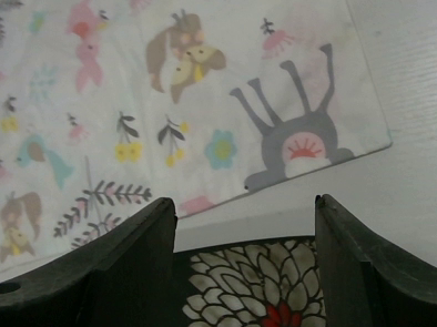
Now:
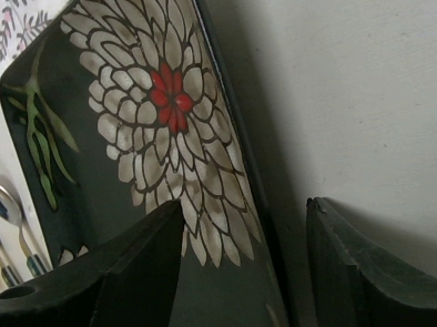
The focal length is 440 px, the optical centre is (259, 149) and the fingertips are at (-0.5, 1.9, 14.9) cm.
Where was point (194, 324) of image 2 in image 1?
out of view
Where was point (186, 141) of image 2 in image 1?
out of view
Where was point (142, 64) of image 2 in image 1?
[259, 298]
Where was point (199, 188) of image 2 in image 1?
out of view
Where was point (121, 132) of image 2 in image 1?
out of view
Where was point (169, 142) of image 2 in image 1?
out of view
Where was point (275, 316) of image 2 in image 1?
out of view
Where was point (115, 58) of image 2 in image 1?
[231, 286]
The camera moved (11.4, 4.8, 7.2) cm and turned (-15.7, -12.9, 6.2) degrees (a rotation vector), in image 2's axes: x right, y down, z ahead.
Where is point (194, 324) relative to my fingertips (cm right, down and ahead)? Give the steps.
Match in image 1: out of view, so can't triangulate
Depth by eye ≈ 19.9 cm
Right of the camera = (x - centre x) · depth / focal length = (194 - 259) · 19.9 / 440 = -2.9 cm
Down from the camera = (y - centre y) · depth / focal length = (324 - 149) · 19.9 / 440 = 7.9 cm
From the fingertips = (right, down, depth) - fingertips = (-2.9, 7.9, 19.9) - (-0.5, 1.9, 14.9) = (-2.4, 6.0, 5.0) cm
Between the fingers? no
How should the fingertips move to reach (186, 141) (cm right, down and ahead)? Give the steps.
Match in image 1: out of view, so can't triangulate
Depth by eye ≈ 18.0 cm
Right of the camera = (x - centre x) · depth / focal length = (186 - 259) · 18.0 / 440 = -3.0 cm
Down from the camera = (y - centre y) · depth / focal length = (141 - 149) · 18.0 / 440 = -0.3 cm
From the fingertips = (right, down, depth) - fingertips = (-3.0, -0.3, 18.0) - (-0.5, 1.9, 14.9) = (-2.5, -2.2, 3.1) cm
Between the fingers? no
